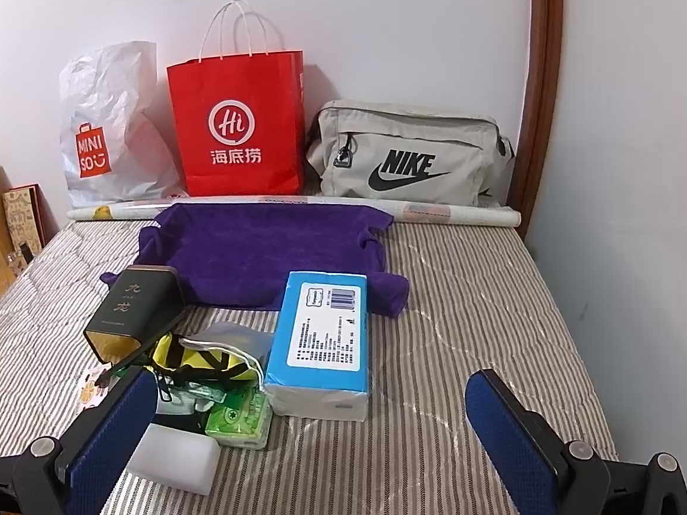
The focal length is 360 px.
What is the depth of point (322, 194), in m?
0.710
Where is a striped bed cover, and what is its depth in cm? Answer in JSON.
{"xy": [400, 497], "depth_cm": 26.3}
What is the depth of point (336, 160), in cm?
62.8
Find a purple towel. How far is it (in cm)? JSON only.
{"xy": [233, 256], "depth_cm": 53.7}
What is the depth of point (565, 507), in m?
0.045
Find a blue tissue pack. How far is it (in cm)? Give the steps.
Pixel: (319, 360)
Endpoints: (273, 343), (368, 347)
Size in the image = √((368 − 273)² + (347 − 343)²) = 95 px
True size ≈ 8.9 cm
Distance from the camera = focal length × true size / size in the image = 360 × 8.9 / 95 = 33.7 cm
